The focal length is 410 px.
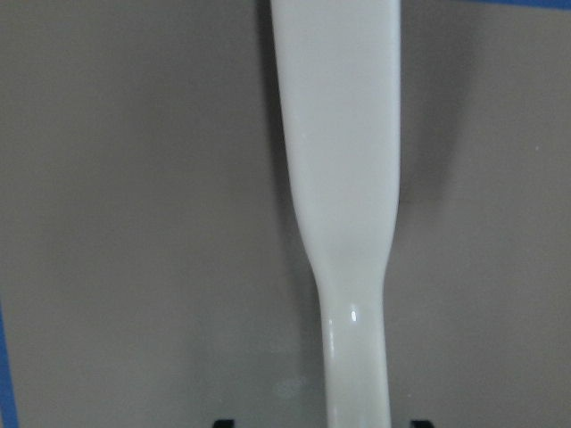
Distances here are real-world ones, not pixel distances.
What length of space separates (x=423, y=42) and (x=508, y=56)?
0.037 meters

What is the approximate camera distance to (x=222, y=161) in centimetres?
19.5

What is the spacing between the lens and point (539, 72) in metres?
0.177

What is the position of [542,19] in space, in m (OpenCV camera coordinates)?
(0.106, -0.081, 0.170)

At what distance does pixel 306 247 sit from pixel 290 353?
7.8 cm

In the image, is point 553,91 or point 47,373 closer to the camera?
point 553,91

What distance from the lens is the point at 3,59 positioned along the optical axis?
0.183 meters

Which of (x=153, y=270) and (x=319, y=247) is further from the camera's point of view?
(x=153, y=270)

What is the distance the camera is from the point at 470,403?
234 mm

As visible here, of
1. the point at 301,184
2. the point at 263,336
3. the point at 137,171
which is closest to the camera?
the point at 301,184

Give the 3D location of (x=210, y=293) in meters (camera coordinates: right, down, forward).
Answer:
(-0.040, 0.043, 0.217)

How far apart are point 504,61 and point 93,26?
0.581 ft

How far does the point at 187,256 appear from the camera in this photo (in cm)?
21.1

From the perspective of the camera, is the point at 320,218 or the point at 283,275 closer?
the point at 320,218

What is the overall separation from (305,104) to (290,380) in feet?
0.507

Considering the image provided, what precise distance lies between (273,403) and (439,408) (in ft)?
0.312

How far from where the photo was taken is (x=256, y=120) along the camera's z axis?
0.616 feet

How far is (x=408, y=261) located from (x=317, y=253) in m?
0.056

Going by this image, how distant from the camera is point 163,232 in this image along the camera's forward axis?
207 mm

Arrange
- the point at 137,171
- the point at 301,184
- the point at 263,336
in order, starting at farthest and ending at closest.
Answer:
the point at 263,336 > the point at 137,171 > the point at 301,184

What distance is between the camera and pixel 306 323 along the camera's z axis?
221 mm

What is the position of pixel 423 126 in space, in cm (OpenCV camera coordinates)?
(6.2, -3.9, 18.6)

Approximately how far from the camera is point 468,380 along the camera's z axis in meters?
0.229
